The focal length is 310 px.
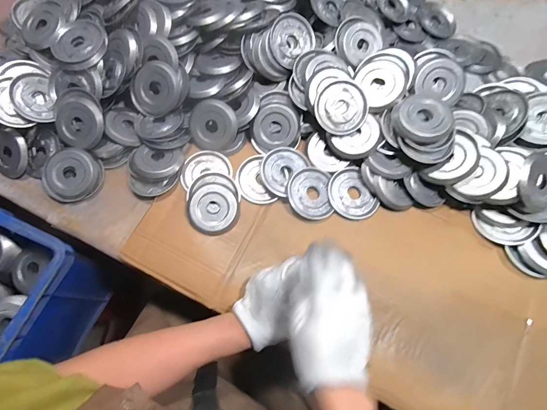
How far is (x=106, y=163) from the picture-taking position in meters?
0.532

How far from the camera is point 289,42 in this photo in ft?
1.752

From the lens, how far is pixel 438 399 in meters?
0.460

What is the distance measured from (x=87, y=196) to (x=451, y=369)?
0.623 meters

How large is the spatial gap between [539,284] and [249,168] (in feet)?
1.580

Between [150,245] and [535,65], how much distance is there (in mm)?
839

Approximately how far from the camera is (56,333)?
53.4 centimetres

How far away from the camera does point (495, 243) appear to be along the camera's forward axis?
1.749 feet

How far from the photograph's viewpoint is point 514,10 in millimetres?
751

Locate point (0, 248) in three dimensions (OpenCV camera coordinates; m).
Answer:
(-0.464, 0.074, 0.488)

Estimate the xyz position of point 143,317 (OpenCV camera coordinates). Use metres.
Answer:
(-0.252, 0.216, 0.586)

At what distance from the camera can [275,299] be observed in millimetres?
409

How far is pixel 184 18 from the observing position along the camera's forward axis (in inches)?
20.72

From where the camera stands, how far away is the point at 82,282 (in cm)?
57.7

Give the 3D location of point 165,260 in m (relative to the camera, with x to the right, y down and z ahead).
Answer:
(-0.176, 0.090, 0.495)

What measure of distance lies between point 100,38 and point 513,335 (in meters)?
0.792

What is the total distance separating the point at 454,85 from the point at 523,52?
1.109 ft

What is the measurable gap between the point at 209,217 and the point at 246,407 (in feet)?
0.978
